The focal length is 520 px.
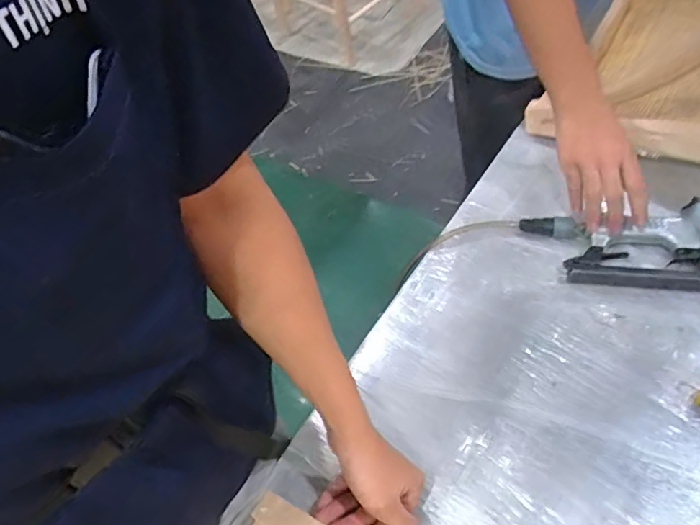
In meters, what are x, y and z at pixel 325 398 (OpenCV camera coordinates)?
(-0.021, 0.117, 0.455)

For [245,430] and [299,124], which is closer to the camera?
[245,430]

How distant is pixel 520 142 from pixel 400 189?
1059mm

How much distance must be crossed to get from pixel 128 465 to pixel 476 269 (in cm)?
46.5

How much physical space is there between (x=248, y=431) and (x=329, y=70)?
2.132 m

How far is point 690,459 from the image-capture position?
506 millimetres

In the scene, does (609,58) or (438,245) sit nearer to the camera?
(438,245)

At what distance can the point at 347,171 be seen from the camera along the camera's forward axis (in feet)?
6.451

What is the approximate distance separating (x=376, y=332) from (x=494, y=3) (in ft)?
1.532

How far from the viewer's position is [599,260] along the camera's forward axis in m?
0.640

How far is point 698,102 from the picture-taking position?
2.344 ft

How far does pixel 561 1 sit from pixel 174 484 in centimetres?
63.3

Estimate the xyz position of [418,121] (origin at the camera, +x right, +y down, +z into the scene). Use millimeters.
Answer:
(274, -566, 2055)

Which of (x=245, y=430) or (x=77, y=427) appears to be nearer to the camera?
(x=77, y=427)

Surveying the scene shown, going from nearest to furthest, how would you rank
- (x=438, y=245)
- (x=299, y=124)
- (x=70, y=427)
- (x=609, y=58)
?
(x=70, y=427) → (x=438, y=245) → (x=609, y=58) → (x=299, y=124)

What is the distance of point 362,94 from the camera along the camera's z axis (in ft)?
7.345

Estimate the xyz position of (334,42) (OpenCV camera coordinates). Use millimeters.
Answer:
(-68, -994, 2333)

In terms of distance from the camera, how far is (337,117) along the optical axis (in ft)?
7.160

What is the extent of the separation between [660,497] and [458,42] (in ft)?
2.307

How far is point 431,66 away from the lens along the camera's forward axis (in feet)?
7.385

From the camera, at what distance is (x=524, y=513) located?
1.664ft

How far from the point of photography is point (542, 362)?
592 millimetres

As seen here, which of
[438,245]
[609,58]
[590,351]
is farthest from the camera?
[609,58]
